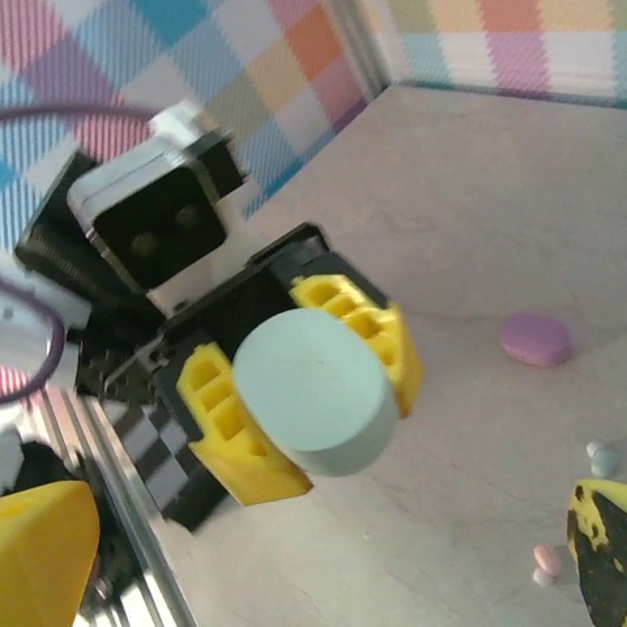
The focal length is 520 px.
How much reach is still needed along the approach axis to get level with the purple lid near (533, 338)? Round it.
about 0.32 metres

How far must I translate sideways so my jaws align with the purple lid near (533, 338)? Round it.
right 0.18 metres

